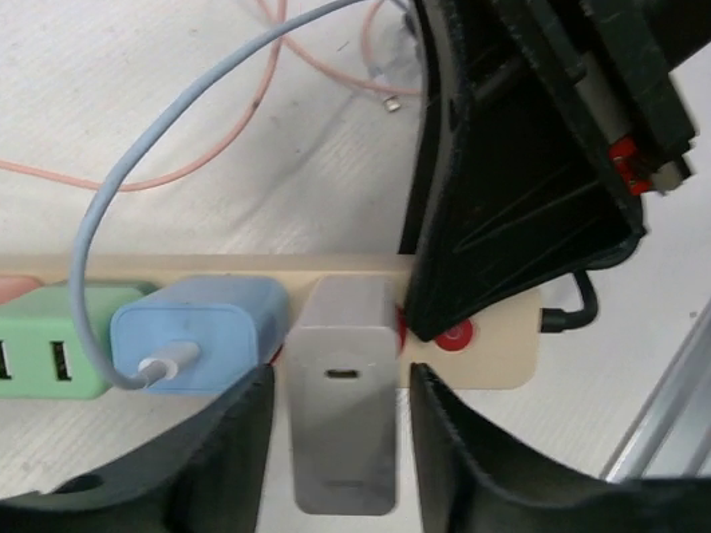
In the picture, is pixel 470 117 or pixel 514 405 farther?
pixel 514 405

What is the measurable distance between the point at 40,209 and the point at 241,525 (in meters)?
0.21

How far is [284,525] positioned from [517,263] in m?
0.17

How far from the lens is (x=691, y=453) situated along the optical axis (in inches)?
11.67

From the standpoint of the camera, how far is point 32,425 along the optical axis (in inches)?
9.25

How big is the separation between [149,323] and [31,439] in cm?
13.9

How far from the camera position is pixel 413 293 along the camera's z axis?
173 mm

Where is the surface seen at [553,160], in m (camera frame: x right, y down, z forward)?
(0.057, -0.031, 0.150)

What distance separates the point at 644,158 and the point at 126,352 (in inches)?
6.19

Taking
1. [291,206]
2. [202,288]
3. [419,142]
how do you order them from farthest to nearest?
[291,206] > [419,142] > [202,288]

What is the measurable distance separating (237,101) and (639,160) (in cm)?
20.8

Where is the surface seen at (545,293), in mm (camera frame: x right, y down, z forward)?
(111, 16, 301)

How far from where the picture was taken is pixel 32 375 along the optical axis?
152mm

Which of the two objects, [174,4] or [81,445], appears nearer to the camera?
[81,445]

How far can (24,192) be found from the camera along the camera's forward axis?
0.25 metres

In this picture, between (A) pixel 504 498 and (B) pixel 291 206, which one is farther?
(B) pixel 291 206

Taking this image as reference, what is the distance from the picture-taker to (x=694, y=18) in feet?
0.44

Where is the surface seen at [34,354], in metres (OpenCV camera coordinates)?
(-0.092, 0.025, 0.150)

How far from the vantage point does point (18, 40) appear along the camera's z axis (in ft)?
0.88

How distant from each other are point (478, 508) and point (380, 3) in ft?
1.03

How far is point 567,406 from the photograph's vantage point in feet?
0.95

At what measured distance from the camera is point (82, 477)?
0.253 feet

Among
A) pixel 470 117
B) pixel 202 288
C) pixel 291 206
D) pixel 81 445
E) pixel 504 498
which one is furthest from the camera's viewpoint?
pixel 291 206
